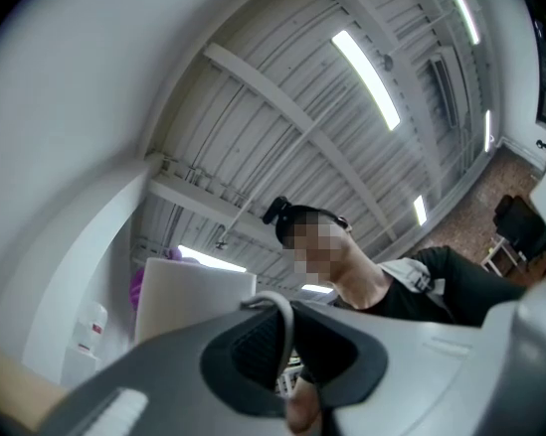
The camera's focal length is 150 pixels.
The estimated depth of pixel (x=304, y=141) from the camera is 72 inches.
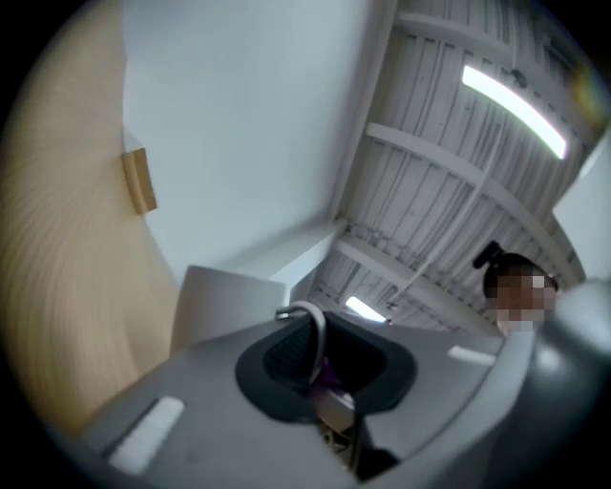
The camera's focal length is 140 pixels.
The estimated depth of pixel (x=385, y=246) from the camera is 80 inches.
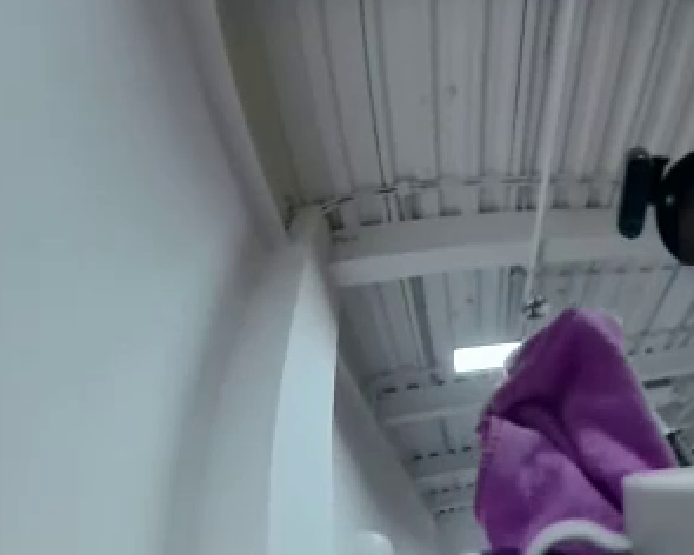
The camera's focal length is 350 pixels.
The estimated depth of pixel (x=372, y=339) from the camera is 114 inches.
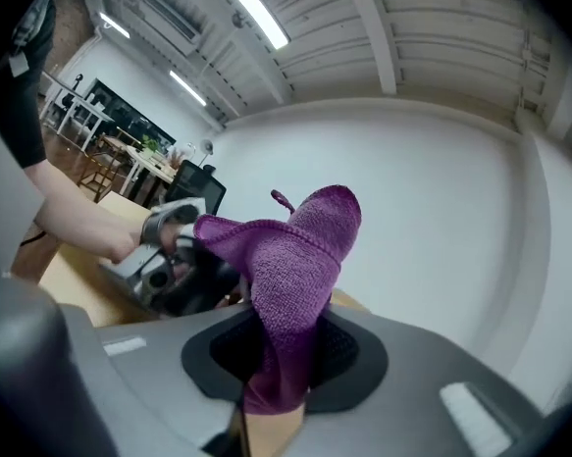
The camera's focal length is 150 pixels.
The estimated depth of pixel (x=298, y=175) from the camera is 53 inches.
